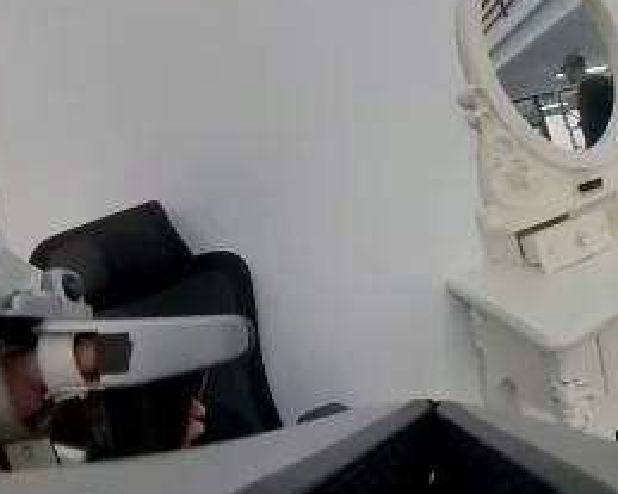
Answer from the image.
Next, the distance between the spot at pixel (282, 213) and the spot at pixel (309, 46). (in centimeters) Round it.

Estimated: 39 centimetres.

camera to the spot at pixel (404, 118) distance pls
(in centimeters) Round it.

78 centimetres.

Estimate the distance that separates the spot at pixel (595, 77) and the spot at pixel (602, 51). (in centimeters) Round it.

Straight line: 10 centimetres.

